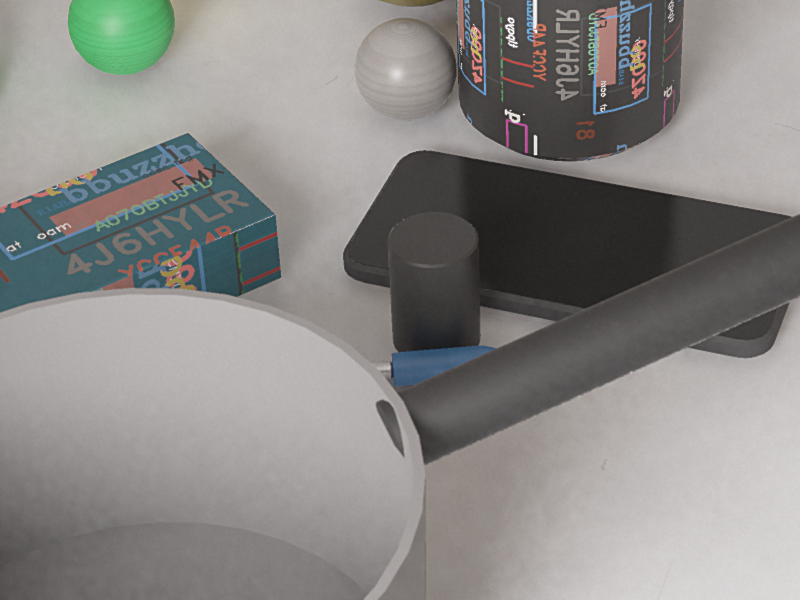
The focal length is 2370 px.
**I want to know how far the cylinder near (434, 282) is from the point at (411, 378).**
0.035 m

**Between the point at (307, 367) and the ball near (405, 69), which is at greater depth?**
The ball near (405, 69)

**The cylinder near (434, 282) is how far from the camera?**
0.789 m

**How far is the point at (579, 544) from me, looking through this camera?**
0.744 m

